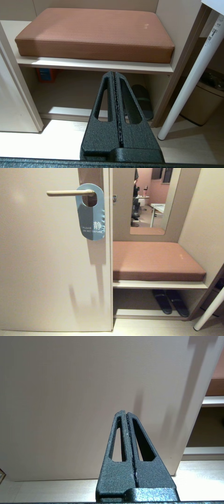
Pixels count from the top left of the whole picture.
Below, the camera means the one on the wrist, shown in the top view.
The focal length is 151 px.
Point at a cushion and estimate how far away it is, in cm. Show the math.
Position in the image: (95, 32)
Opposite edges: (22, 30), (170, 38)
Span in the image = √((170 - 22)² + (38 - 30)²) = 148 px
Physical span ≈ 65.8 cm
Distance = focal length × physical span / span in the image = 151 × 65.8 / 148 = 67.1 cm
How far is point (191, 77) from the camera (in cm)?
54.1
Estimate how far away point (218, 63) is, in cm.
114.4
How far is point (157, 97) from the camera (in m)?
0.795
